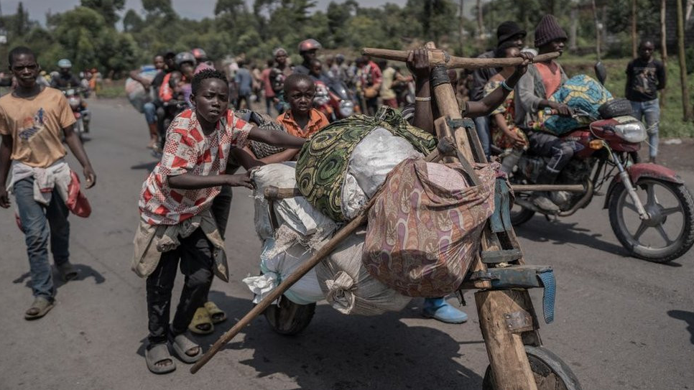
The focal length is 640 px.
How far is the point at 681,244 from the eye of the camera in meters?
5.03

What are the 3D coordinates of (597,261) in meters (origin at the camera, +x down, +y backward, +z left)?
(0.56, -5.41, -2.12)

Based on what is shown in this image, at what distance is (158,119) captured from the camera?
10109mm

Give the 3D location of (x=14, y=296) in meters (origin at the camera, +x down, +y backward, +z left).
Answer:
(0.83, -5.23, 2.72)

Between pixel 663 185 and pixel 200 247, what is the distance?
3.69 metres

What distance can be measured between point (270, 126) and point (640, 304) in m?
2.82

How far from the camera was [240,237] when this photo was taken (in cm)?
663

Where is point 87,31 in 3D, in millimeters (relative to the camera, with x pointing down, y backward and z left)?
(-11350, -44594, 18075)

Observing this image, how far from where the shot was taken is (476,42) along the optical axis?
124 ft

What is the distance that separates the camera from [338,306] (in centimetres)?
310

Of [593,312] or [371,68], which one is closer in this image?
[593,312]

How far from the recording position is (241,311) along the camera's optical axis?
15.5 ft

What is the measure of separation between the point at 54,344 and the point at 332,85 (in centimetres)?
495

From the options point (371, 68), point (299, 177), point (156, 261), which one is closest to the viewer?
point (299, 177)

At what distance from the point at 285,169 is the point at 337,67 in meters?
14.0

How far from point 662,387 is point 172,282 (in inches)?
111

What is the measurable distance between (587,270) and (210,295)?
3.04 metres

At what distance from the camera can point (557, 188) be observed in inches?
133

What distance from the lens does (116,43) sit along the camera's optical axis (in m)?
44.8

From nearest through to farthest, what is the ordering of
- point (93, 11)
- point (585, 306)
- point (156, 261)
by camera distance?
point (156, 261) → point (585, 306) → point (93, 11)

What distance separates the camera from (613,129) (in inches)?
205

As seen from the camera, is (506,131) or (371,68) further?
(371,68)

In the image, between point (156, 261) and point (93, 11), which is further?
point (93, 11)
